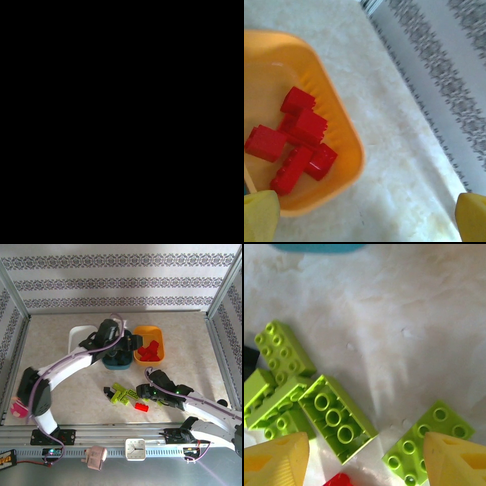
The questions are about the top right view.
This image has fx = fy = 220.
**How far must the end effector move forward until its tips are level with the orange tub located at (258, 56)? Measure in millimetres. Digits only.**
271

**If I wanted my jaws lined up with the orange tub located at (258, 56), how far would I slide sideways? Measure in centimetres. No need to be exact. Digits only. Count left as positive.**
17

